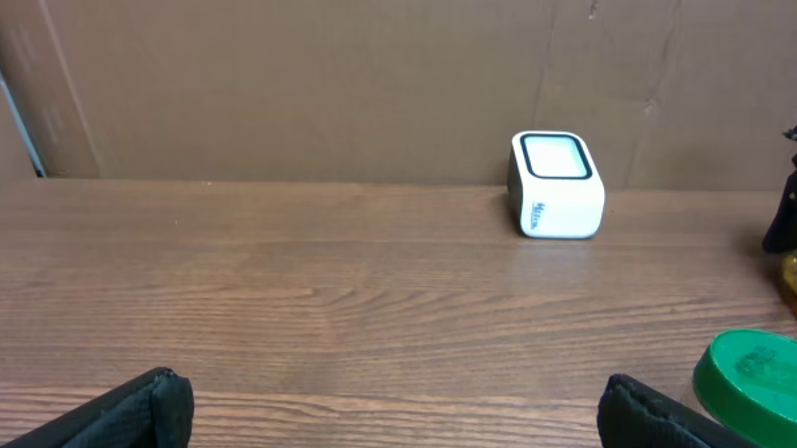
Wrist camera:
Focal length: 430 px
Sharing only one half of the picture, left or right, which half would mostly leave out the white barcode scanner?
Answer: Left.
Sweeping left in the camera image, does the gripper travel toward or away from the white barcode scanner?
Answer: Away from.
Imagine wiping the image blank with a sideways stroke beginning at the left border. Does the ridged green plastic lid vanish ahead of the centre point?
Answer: No.
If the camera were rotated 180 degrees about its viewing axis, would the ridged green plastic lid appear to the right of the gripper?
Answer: No.
